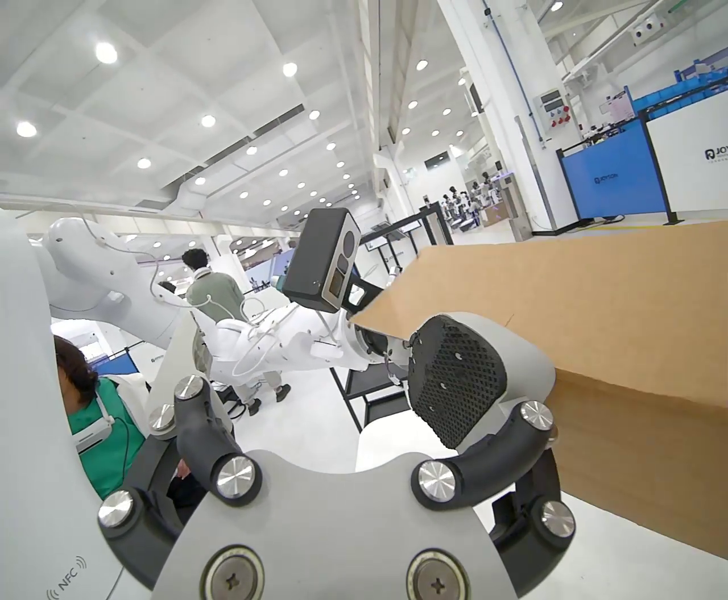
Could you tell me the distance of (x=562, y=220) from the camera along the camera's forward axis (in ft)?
11.034

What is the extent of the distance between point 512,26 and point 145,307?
4727 millimetres

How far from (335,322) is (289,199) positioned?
6403mm

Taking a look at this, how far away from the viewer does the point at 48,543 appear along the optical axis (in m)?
0.204

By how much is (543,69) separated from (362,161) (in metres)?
3.691

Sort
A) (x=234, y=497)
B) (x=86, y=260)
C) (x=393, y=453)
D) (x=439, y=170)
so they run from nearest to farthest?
(x=234, y=497) → (x=86, y=260) → (x=393, y=453) → (x=439, y=170)

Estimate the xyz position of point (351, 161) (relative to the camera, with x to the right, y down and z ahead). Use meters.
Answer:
(0.249, -3.048, 6.000)

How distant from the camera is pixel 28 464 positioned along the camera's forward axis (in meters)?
0.214

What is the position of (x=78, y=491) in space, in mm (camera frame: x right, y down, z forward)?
(-243, 182, 250)

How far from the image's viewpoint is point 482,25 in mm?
2875

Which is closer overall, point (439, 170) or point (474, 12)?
point (474, 12)

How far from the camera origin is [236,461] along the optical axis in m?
0.063

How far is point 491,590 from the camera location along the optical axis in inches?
1.84

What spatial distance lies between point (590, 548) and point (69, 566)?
48.9 cm

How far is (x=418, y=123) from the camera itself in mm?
5525

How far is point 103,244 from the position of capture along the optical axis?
0.387 m

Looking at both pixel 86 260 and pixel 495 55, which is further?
pixel 495 55
